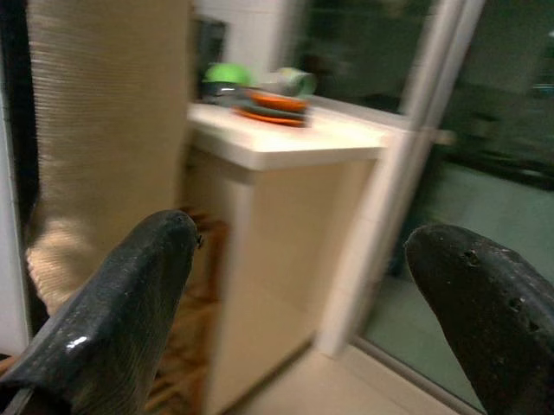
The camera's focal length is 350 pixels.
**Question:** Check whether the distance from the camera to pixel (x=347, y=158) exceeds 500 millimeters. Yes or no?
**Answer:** yes

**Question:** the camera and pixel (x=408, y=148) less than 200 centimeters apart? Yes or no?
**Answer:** yes

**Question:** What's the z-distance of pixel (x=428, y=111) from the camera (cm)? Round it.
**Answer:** I'd say 98 centimeters.

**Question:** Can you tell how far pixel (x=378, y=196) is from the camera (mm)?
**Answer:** Maybe 1034 millimeters.

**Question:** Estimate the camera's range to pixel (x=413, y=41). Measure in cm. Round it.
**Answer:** Depth: 94 centimeters.

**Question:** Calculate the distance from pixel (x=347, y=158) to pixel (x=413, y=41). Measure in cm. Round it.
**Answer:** Best guess: 39 centimeters.

